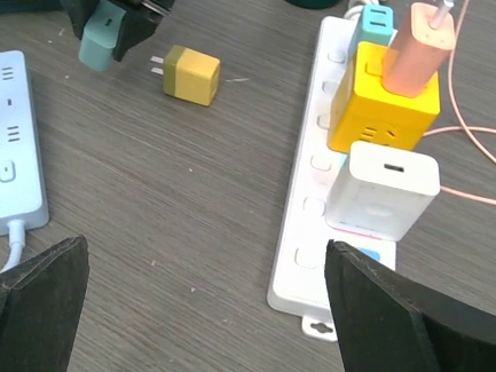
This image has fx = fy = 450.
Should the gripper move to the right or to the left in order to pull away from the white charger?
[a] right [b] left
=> b
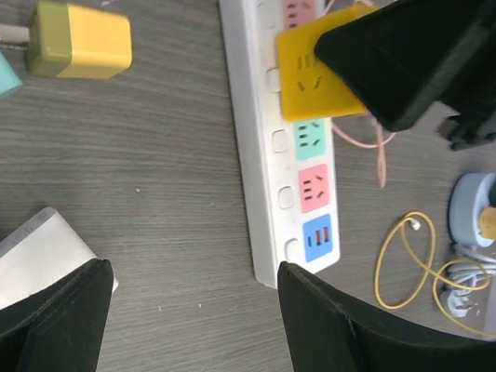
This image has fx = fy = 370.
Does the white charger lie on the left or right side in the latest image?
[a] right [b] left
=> b
